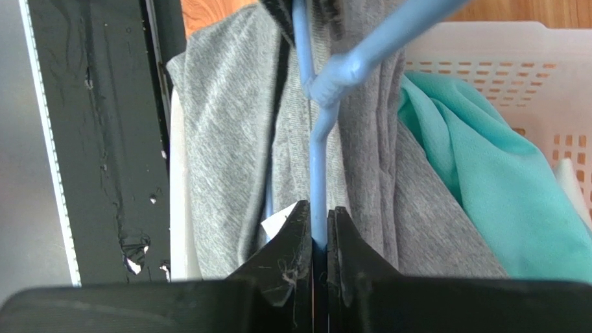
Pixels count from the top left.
How far away from the viewer does point (33, 117) sit, in cm? Tell me briefly.
Answer: I'd estimate 42.2 centimetres.
Of point (433, 142) and point (184, 29), which lies nearer to the camera? Tell me briefly.
Answer: Point (433, 142) is closer to the camera.
What distance is point (17, 283) from the camera at, in cm? Tell me briefly.
Answer: It's 45.0 centimetres away.
Estimate the camera's range to point (56, 242). Use cm. Tell me briefly.
Answer: About 42.9 centimetres from the camera.
I'm wondering how far point (206, 181) is from point (275, 91). Use cm. Tell me briefly.
Answer: About 6.1 centimetres.
Looking at this photo, what's the depth of point (206, 181), in cm? Tell me briefly.
Answer: Somewhere near 21.8 centimetres.
Based on this photo, what's the distance between point (184, 29) and point (433, 142), in cm? Tell me briefly.
Answer: ~25.7 centimetres
